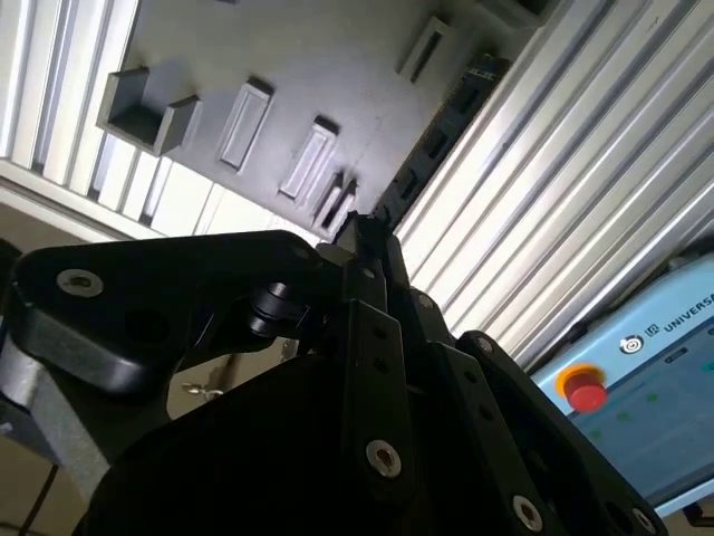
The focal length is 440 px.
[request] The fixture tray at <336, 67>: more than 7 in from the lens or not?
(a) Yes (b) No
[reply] (a)
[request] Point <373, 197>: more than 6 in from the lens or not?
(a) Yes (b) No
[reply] (a)
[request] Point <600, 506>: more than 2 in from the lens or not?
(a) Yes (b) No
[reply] (a)
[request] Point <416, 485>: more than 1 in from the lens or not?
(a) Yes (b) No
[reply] (a)
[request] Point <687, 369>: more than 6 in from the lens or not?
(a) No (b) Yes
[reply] (b)
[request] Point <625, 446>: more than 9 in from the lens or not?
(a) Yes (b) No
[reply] (a)
